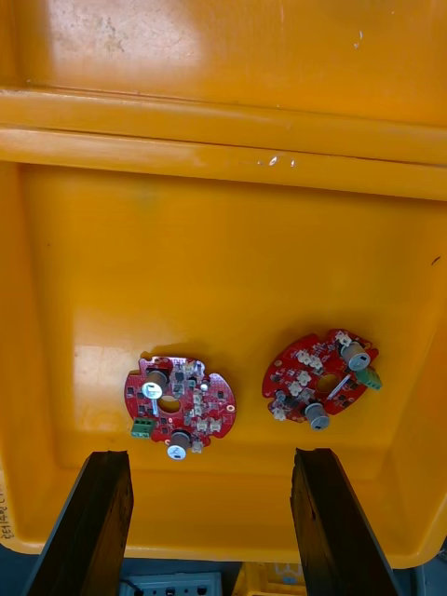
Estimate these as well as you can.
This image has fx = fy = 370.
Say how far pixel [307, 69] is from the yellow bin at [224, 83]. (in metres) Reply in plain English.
Roughly 0.048 metres.
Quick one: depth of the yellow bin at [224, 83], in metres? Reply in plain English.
Looks like 0.210 metres.
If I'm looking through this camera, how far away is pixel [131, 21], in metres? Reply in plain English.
I'd estimate 0.198 metres.
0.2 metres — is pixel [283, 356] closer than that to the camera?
No.
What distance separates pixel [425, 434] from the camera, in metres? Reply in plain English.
0.284 metres from the camera.
